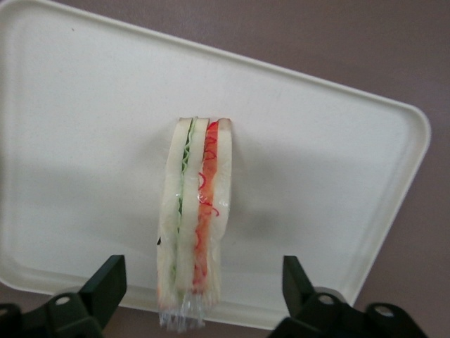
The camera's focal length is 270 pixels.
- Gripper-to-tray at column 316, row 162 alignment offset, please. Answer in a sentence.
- Lining up the fingers on the tray at column 316, row 162 means moving them 9.7 centimeters to the right and 4.6 centimeters up.
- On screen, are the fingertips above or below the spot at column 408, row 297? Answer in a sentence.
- In the picture, the fingertips are above the spot at column 408, row 297.
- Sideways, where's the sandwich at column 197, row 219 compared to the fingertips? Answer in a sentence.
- Relative to the jaws, the side-to-side position of the sandwich at column 197, row 219 is 0.8 centimeters to the left.
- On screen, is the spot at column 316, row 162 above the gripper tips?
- Yes.
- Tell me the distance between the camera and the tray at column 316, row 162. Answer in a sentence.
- The camera is separated from the tray at column 316, row 162 by 25.5 centimeters.
